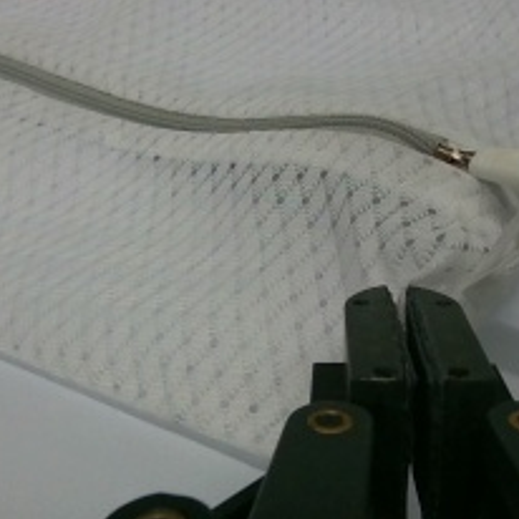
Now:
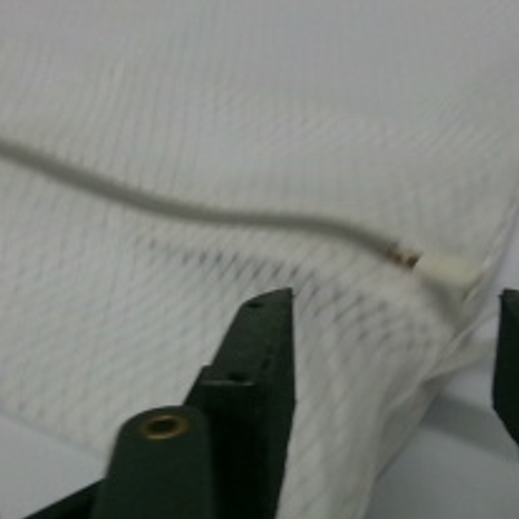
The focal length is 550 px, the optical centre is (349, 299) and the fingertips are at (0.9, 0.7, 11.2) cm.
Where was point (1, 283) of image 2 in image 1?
out of view
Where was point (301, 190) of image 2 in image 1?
[326, 87]
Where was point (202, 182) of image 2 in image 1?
[212, 87]
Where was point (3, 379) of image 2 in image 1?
out of view
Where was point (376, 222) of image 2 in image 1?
[416, 123]
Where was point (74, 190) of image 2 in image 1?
[65, 102]
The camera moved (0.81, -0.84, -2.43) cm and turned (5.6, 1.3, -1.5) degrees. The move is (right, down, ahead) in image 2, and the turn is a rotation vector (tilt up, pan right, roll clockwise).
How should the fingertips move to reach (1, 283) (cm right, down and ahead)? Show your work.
In image 1: out of view, so can't triangulate
Depth ≈ 18.1 cm
Right of the camera ≈ -11.6 cm
Down from the camera ≈ -0.5 cm
Offset = (right, down, depth) - fingertips = (-11.6, -0.5, 18.1) - (0.9, 0.7, 11.2) = (-12.5, -1.2, 6.9) cm
Is that point where the fingertips would close? no
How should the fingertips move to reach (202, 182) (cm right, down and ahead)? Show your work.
In image 1: (212, 87)
Lens distortion: small
Without the rotation = (212, 87) rotated by (-5.6, -1.3, 1.5) degrees = (208, 142)
Parallax in y = 142 - 182 = -40 px
Pixels from centre = 142 - 299 = -157 px
Depth = (focal length × move down - pixels from centre × move ahead) / parallax = (550 × (-0.84) - (-157) × (-2.43)) / (-40) = (-462 - 381.51) / (-40) = -843.51 / (-40) = 21.1 cm
Right of the camera = (x - centre x) × depth / focal length = (202 - 349) × 21.1 / 550 = -5.6 cm
Down from the camera = (y - centre y) × depth / focal length = (182 - 299) × 21.1 / 550 = -4.5 cm
Offset = (right, down, depth) - fingertips = (-5.6, -4.5, 21.1) - (0.9, 0.7, 11.2) = (-6.5, -5.2, 9.9) cm
Is that point where the fingertips would close? no
